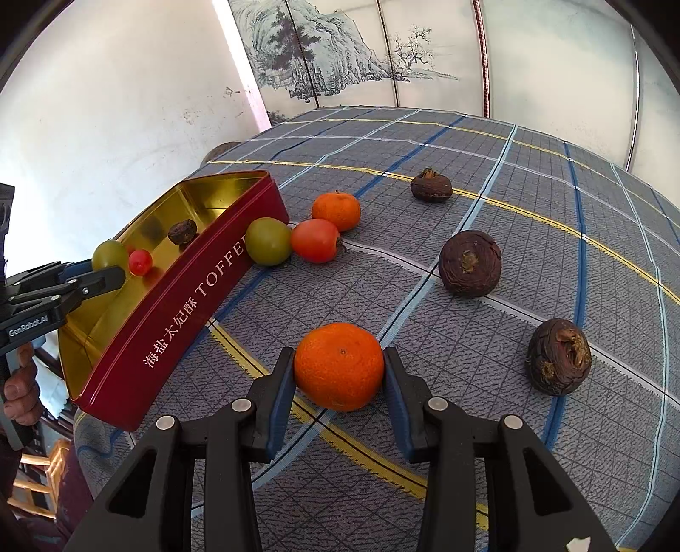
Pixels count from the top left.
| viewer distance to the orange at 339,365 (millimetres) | 100 |
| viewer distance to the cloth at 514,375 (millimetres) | 105 |
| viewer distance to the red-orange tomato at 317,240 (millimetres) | 167 |
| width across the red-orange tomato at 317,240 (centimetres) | 3.3 |
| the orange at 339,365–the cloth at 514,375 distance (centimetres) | 9.0 |
